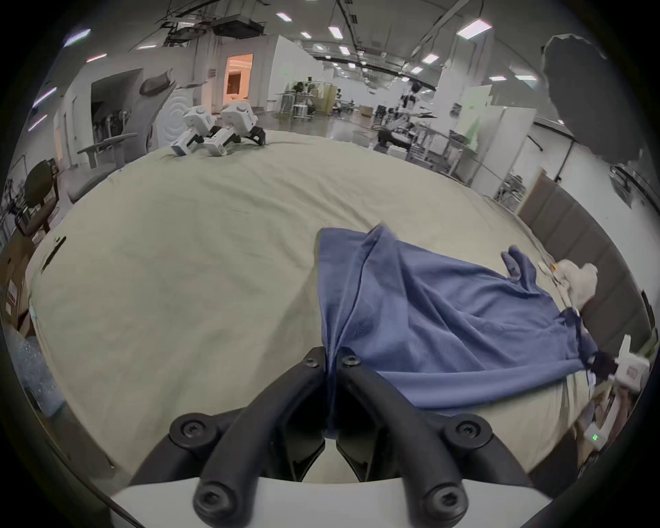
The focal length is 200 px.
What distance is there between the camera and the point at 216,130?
566 millimetres

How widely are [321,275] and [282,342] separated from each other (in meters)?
0.089

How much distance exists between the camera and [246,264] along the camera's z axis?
232 millimetres

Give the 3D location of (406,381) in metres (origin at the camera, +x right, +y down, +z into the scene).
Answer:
(0.062, 0.096, 0.133)

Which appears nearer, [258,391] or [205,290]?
[258,391]

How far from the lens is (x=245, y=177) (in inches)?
15.75

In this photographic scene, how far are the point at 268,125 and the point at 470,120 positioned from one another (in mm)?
4155

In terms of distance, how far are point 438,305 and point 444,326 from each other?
0.086ft

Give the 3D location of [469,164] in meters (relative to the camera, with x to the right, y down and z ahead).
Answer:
(2.642, -1.903, 2.770)

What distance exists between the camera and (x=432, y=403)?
0.121 meters

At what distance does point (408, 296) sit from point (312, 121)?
223.06 inches

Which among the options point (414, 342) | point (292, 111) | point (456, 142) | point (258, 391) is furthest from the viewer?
point (292, 111)

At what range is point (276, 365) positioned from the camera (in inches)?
6.30

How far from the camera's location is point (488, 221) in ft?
1.896

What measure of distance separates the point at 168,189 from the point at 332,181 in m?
0.402

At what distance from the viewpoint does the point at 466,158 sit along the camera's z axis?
2.880 meters

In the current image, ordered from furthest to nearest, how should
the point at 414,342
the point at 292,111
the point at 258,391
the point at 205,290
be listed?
1. the point at 292,111
2. the point at 205,290
3. the point at 414,342
4. the point at 258,391

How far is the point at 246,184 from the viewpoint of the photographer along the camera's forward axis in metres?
0.374

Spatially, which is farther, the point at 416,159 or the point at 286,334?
the point at 416,159

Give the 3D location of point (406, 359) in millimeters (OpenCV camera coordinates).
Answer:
(68, 86, 153)

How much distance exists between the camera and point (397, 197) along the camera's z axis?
474 millimetres

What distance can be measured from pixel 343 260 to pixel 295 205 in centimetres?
16.5

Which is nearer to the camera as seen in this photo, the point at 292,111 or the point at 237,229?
the point at 237,229
